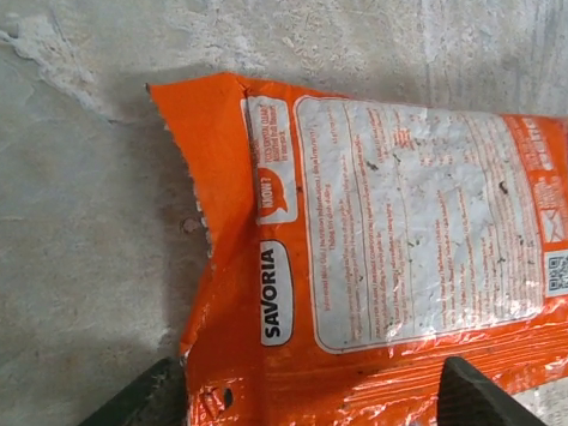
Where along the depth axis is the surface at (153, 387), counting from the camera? 8 centimeters.
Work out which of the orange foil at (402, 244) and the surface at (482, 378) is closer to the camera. The surface at (482, 378).
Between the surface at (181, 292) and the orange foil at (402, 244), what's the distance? 5 centimeters.
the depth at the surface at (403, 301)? 10 centimeters.
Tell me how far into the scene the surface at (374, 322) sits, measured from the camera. 10 centimeters.
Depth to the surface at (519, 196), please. 12 centimeters.
